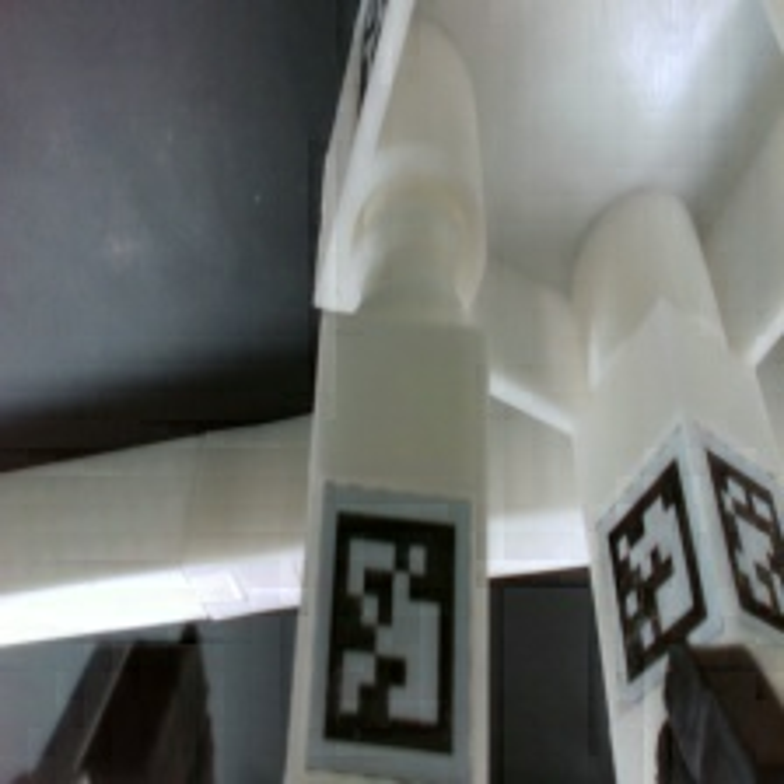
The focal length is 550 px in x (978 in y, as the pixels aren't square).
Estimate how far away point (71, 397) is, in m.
0.19
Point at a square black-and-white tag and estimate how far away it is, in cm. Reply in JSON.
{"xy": [390, 666], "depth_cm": 8.7}
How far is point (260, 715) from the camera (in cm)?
30.8
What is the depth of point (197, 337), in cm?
17.6
